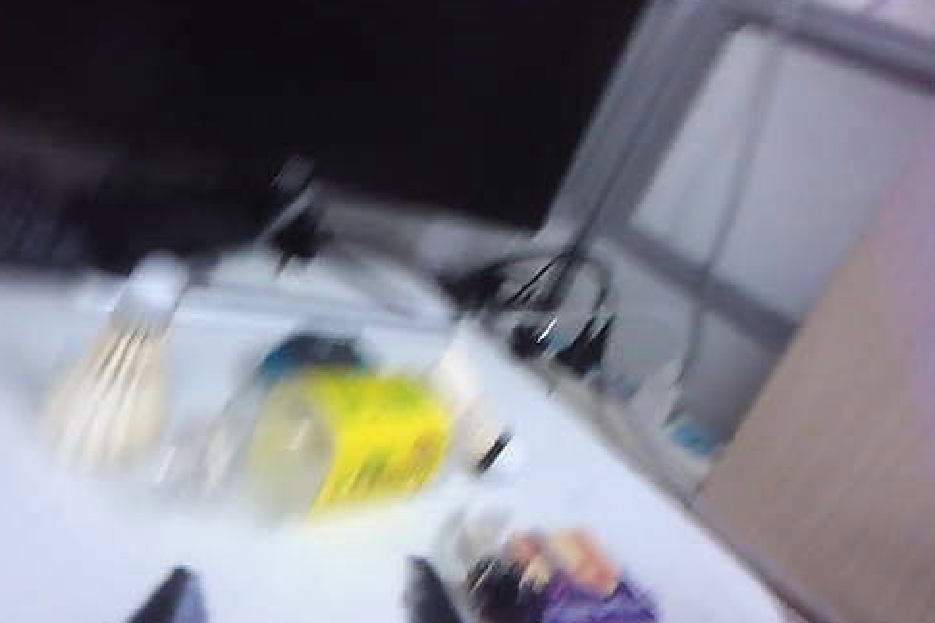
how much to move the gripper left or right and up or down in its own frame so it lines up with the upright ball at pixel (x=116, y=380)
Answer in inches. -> Left by 4.8 inches / down by 6.9 inches
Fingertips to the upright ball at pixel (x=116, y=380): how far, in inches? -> 13.1 inches
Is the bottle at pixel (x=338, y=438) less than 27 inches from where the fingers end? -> Yes
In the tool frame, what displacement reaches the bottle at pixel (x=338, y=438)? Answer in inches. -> Left by 0.7 inches / down by 7.9 inches / forward by 9.7 inches
